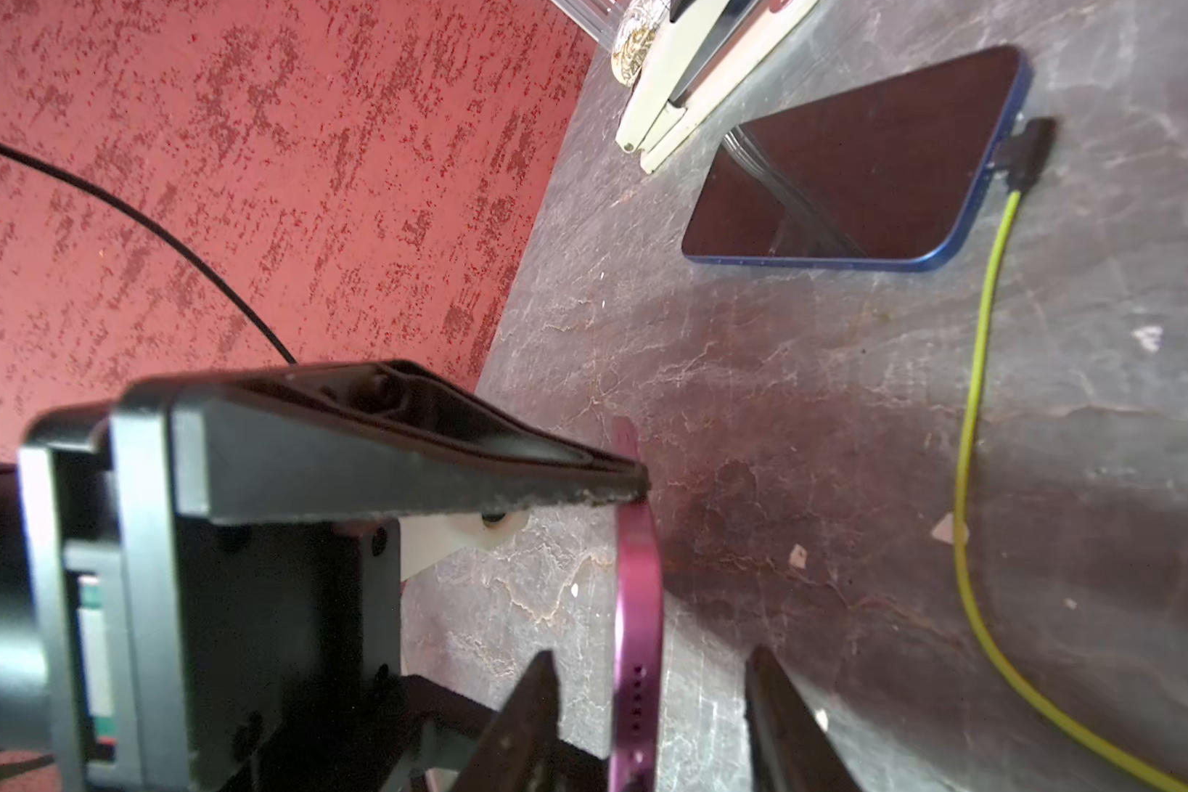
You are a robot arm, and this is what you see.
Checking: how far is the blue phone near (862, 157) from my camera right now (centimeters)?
Maybe 18.8 cm.
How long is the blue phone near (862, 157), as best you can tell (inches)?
It comes to about 6.3 in.
